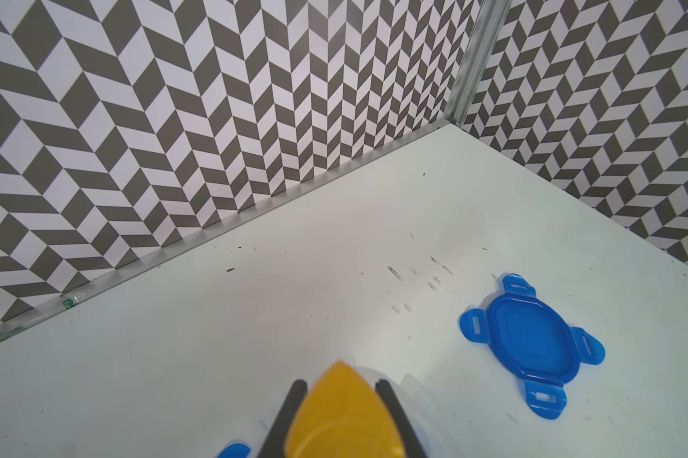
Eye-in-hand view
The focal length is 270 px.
| fingertip distance (the loose blue lid @ (530, 343)) | 0.250 metres |
